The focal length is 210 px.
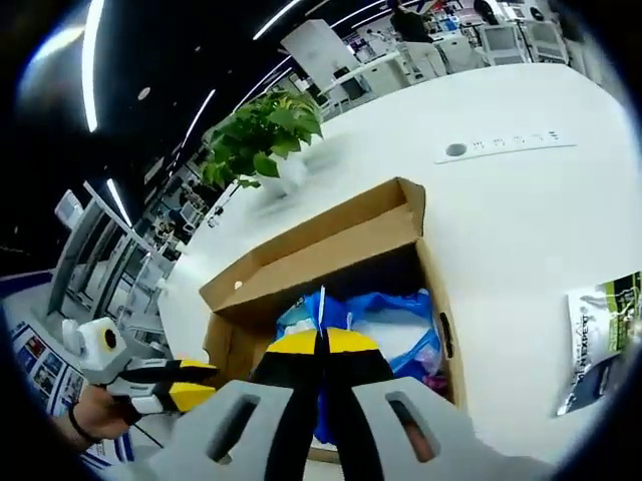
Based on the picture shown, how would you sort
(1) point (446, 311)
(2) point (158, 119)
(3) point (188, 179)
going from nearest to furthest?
(1) point (446, 311)
(2) point (158, 119)
(3) point (188, 179)

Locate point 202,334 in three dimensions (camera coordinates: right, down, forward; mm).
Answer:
(-309, 252, 440)

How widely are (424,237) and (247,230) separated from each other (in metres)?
0.54

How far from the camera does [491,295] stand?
15.2cm

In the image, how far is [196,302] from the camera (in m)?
0.58

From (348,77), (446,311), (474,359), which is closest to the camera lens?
(446,311)

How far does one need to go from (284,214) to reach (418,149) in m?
0.36

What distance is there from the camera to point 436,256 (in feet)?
0.72

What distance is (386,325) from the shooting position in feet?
0.50

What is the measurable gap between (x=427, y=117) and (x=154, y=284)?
2.40m

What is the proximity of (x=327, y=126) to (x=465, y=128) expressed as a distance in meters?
0.68

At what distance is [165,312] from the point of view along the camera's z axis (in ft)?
2.60

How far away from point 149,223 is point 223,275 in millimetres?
6333

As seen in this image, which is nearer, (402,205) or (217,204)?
(402,205)

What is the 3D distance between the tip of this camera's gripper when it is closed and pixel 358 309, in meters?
0.05

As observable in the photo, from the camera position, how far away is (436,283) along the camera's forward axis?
0.12m

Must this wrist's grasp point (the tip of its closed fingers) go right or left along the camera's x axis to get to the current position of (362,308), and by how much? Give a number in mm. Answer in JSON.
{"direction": "right", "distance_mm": 23}

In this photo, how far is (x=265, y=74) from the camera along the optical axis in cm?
439.7

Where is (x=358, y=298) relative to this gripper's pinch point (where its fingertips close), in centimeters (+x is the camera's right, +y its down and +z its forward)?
(2.0, -0.3, 4.6)

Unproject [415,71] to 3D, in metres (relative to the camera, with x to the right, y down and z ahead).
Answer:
(1.152, -2.034, 1.811)

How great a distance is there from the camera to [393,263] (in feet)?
0.54

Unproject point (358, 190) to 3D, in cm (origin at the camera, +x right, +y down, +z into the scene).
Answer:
(7.1, -9.0, 40.2)

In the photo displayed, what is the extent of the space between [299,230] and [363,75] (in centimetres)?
297.8

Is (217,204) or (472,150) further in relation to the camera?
(217,204)

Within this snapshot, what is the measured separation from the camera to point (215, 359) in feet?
0.76

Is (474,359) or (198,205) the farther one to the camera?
(198,205)

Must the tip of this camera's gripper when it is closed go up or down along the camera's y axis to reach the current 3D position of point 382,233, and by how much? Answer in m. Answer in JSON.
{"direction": "up", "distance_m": 0.058}
